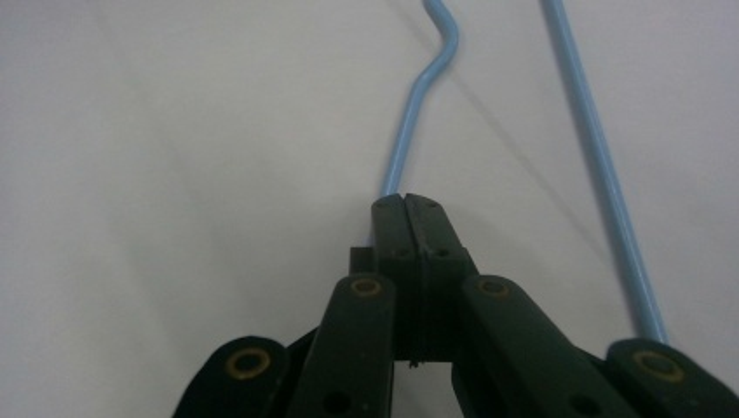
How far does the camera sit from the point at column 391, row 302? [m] 0.06 m.
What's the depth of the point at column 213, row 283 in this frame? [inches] 4 in.
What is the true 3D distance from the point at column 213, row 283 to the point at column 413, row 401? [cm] 7 cm.
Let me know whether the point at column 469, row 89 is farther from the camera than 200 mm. Nope.
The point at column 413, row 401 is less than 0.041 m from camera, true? Nope.
